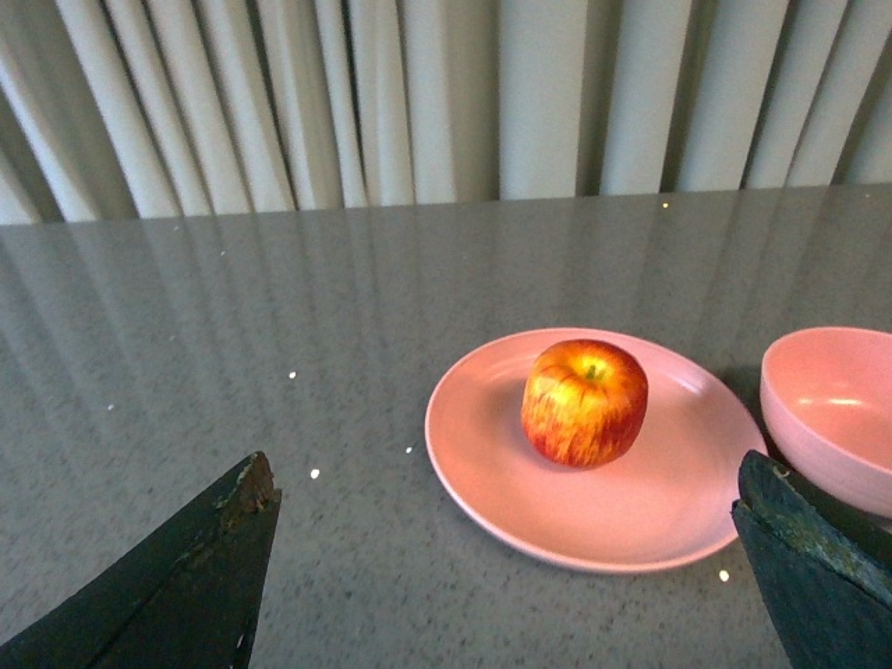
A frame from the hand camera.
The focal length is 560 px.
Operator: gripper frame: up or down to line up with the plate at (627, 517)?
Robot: Down.
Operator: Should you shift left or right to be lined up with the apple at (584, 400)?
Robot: Right.
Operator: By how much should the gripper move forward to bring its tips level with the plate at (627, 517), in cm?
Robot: 14 centimeters.
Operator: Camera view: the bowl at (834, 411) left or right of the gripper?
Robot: Right.
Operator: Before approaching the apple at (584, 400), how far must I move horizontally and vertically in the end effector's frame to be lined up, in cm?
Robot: 6 centimeters to the right, then 10 centimeters down.
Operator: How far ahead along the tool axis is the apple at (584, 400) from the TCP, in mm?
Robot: 158 millimeters.
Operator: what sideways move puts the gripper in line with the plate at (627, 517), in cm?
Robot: 9 centimeters to the right.
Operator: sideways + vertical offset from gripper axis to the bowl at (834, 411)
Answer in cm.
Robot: 24 centimeters to the right, then 15 centimeters down.
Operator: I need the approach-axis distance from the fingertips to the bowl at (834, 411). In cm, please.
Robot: 21 centimeters.
